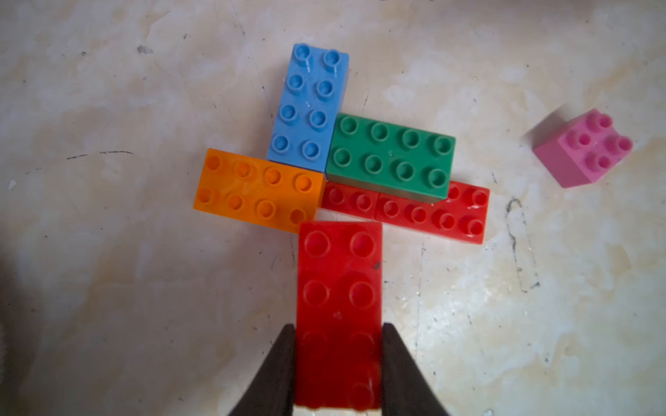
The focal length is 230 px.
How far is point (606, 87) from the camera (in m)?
0.16
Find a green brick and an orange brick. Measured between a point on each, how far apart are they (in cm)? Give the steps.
Green brick: at (394, 159), depth: about 12.1 cm
Orange brick: at (255, 191), depth: about 12.0 cm
Offset across the image: about 7.3 cm
Depth offset = 12.1 - 12.0 = 0.1 cm
Straight-line distance = sqrt(offset across the image^2 + depth offset^2) = sqrt(7.3^2 + 0.1^2) = 7.3 cm
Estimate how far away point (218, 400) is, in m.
0.15
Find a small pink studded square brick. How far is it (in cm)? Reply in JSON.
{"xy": [586, 148], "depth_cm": 13.4}
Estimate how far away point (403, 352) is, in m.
0.08
